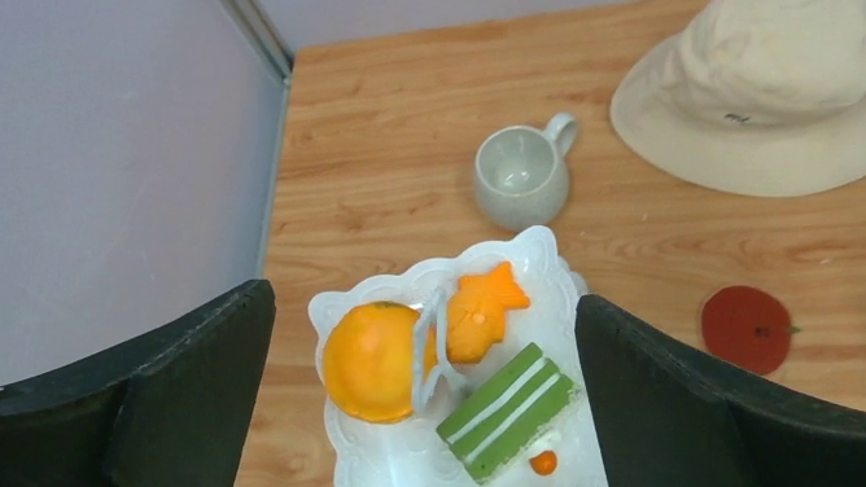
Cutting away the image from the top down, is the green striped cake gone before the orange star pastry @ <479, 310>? no
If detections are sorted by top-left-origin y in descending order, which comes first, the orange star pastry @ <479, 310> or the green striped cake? the green striped cake
